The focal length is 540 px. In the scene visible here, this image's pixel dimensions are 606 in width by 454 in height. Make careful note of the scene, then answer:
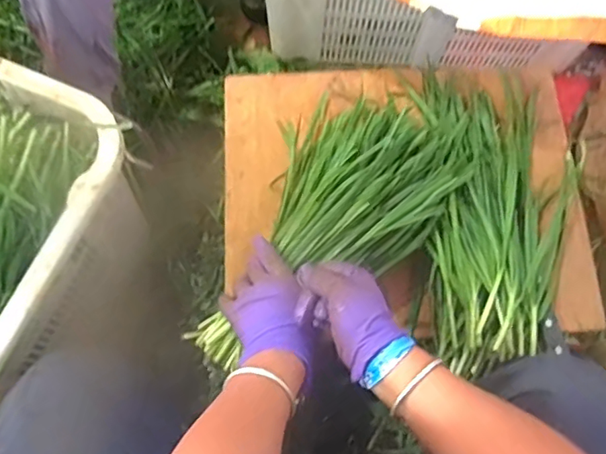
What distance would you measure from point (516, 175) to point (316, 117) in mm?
262

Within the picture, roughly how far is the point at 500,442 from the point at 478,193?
1.089 ft

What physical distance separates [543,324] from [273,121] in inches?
16.57

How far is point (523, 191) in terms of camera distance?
26.59 inches

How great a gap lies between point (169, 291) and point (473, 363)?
49.9 centimetres

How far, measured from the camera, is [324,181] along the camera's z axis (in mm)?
632

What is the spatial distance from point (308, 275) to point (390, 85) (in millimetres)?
361

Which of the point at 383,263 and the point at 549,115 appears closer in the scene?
the point at 383,263

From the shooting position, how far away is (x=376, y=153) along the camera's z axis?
647mm

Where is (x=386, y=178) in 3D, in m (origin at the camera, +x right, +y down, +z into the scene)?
(0.098, -0.056, 0.634)

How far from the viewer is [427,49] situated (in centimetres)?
105.0

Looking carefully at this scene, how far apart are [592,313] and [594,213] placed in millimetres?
375

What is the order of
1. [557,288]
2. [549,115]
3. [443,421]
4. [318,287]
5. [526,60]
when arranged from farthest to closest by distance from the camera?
[526,60] → [549,115] → [557,288] → [318,287] → [443,421]

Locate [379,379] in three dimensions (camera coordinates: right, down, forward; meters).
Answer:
(0.064, 0.129, 0.454)

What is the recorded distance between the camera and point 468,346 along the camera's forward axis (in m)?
0.59

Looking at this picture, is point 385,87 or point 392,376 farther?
point 385,87

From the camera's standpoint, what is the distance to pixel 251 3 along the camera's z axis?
1.06m

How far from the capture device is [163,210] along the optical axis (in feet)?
2.94

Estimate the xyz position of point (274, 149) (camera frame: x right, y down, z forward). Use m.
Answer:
(-0.038, -0.102, 0.710)

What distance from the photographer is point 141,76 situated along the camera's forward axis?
3.419ft

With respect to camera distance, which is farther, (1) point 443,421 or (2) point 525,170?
(2) point 525,170

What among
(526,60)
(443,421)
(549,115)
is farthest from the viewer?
(526,60)

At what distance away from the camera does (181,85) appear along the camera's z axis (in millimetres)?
1026
